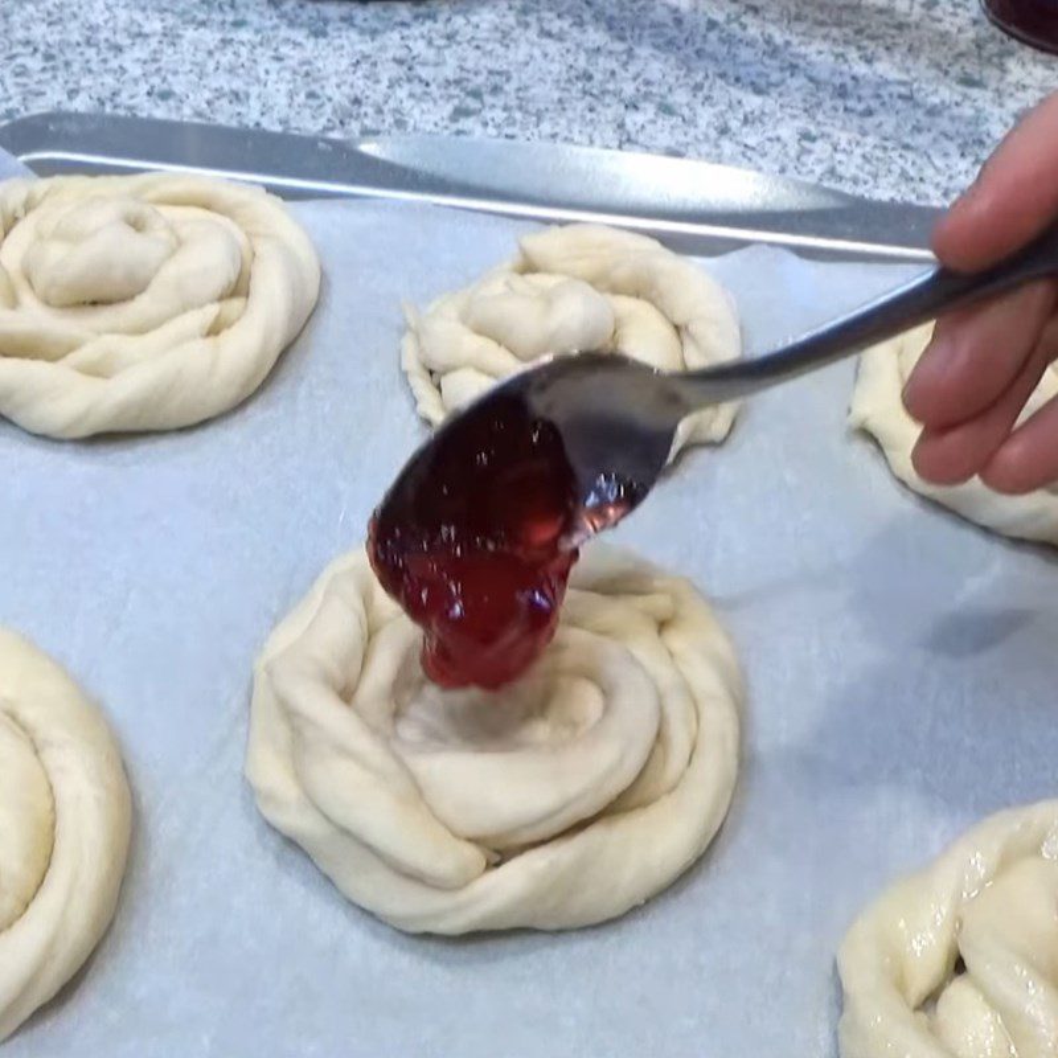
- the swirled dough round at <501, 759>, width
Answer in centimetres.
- 9.7 cm
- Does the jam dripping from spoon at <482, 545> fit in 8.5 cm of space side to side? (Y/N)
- Y
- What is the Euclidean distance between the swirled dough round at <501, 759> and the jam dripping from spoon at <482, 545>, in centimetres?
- 4.4 cm
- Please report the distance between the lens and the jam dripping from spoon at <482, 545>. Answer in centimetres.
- 41.3 cm
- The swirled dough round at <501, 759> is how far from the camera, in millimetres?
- 425 mm
